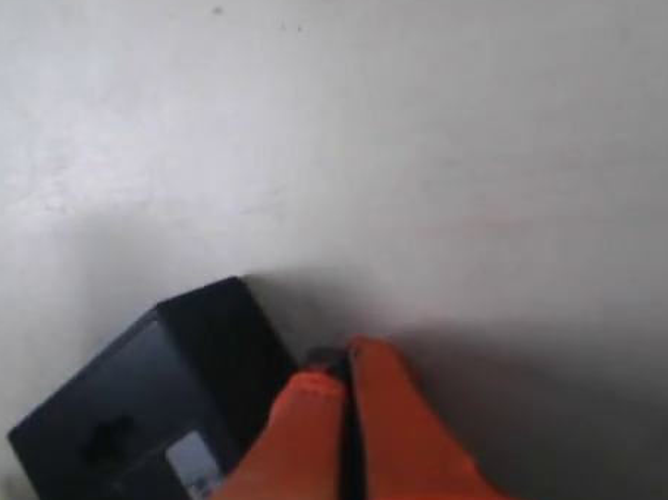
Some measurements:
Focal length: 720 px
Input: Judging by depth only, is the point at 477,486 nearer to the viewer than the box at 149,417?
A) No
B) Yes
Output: B
